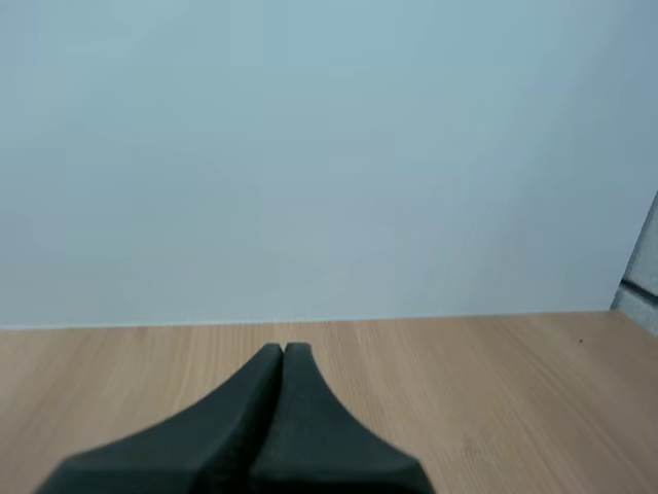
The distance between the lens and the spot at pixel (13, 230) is 0.345 m.
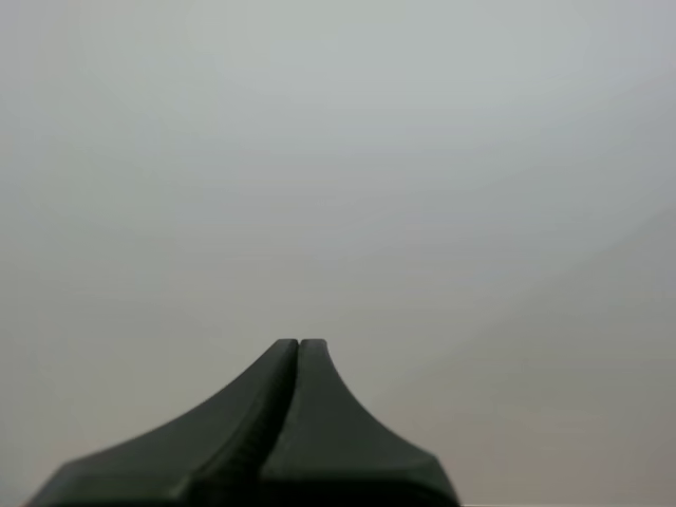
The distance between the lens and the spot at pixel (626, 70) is 0.430 m.
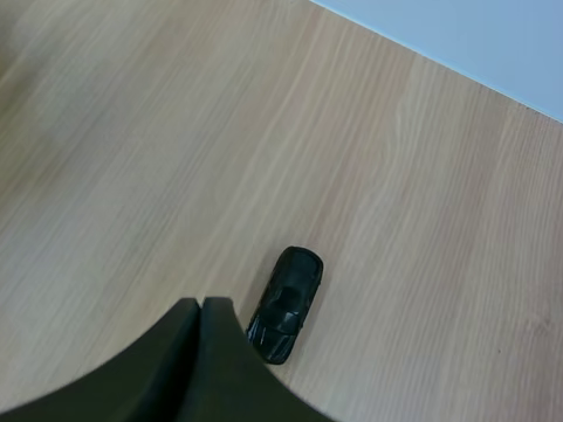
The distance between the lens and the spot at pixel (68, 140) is 0.281 m.
